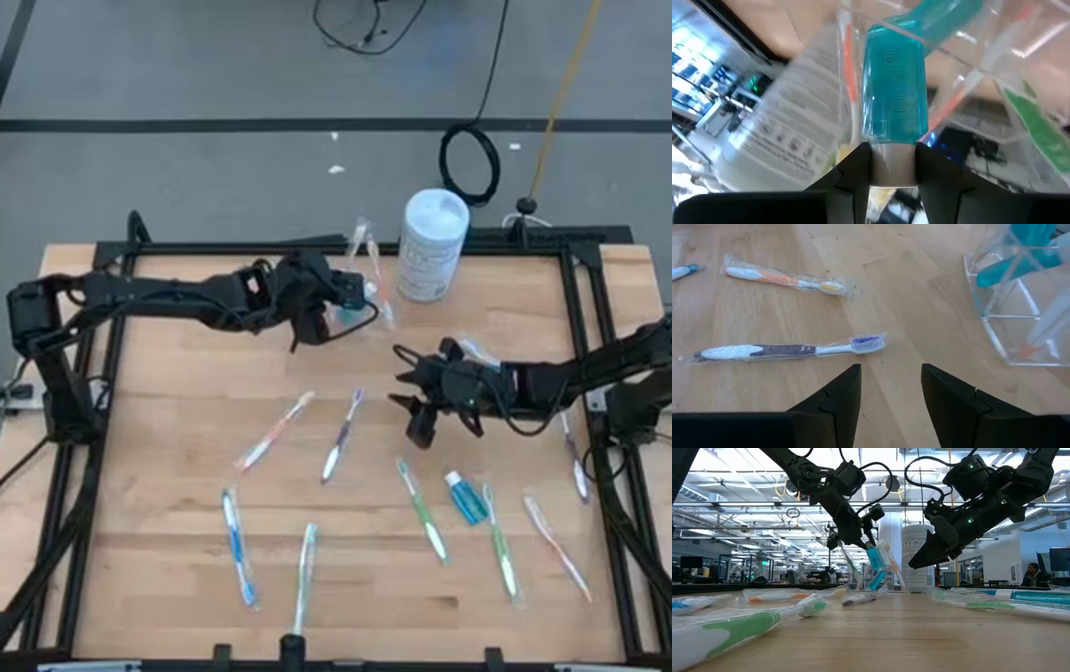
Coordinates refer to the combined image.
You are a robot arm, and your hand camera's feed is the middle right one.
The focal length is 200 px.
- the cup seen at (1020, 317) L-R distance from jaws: right by 14.5 cm
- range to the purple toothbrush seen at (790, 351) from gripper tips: 11.6 cm
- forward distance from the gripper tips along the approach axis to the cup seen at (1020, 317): 10.7 cm
